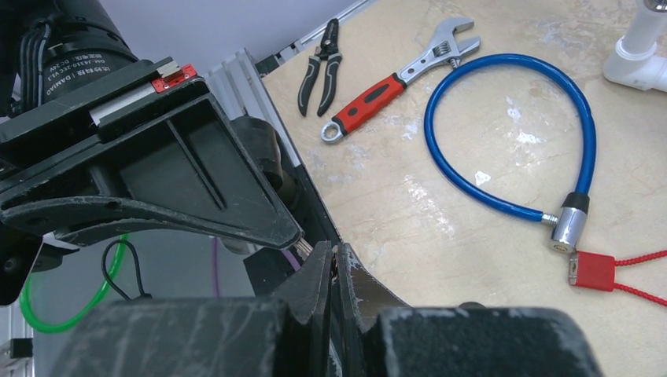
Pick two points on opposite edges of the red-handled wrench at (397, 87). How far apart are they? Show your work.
Real size ~ 25.3 cm
Edge pixels: (332, 143), (474, 23)
Apparent size = sqrt((474 - 332)**2 + (143 - 23)**2) = 186 px
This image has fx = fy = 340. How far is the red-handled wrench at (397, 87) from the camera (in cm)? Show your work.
Distance = focal length * real size / apparent size = 340 * 25.3 / 186 = 46.2 cm
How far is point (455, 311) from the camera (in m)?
0.033
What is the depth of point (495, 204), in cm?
37.1
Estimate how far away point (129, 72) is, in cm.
15.0
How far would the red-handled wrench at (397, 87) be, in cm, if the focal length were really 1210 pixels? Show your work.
Distance = focal length * real size / apparent size = 1210 * 25.3 / 186 = 164.6 cm
